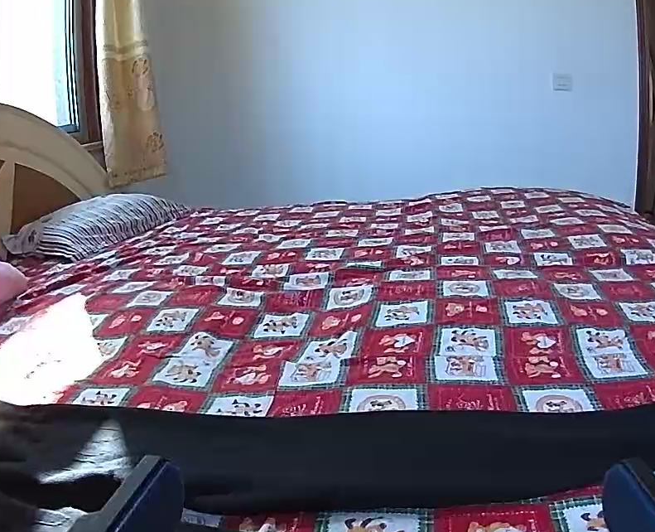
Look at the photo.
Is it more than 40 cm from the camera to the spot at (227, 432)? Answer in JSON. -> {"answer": true}
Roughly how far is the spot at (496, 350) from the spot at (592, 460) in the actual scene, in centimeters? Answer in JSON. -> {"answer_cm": 25.2}
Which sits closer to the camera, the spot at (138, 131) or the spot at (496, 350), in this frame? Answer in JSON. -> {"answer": "spot at (496, 350)"}
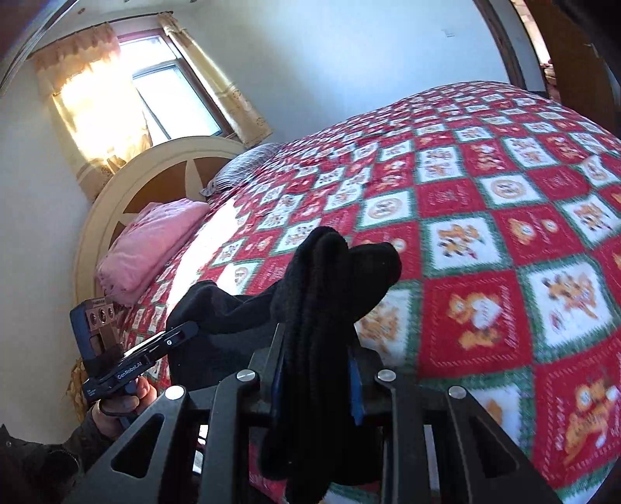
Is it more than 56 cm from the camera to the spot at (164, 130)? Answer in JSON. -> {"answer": true}
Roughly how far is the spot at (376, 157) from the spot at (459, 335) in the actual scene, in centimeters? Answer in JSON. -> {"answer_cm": 48.9}
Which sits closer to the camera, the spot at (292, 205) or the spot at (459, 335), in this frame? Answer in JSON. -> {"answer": "spot at (459, 335)"}
